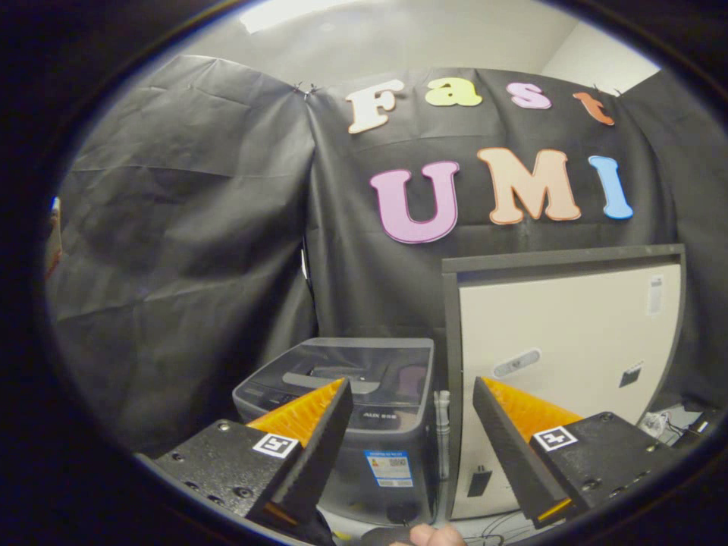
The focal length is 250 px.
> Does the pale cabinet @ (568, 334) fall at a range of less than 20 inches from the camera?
Yes.
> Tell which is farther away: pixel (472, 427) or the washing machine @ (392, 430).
Seen from the camera, of pixel (472, 427) and the washing machine @ (392, 430) the further one is the washing machine @ (392, 430).
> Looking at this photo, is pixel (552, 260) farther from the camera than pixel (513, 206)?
No.
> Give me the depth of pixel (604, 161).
The depth of pixel (604, 161) is 19.1 inches.
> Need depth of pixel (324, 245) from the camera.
The camera is separated from pixel (324, 245) by 32.2 inches.
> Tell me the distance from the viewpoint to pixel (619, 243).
Measured from the camera, pixel (619, 243) is 19.6 inches away.
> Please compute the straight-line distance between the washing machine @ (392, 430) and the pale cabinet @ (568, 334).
The pale cabinet @ (568, 334) lies at a distance from the washing machine @ (392, 430) of about 9.9 inches.
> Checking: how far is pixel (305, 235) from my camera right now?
Pixel (305, 235) appears at a camera distance of 32.6 inches.
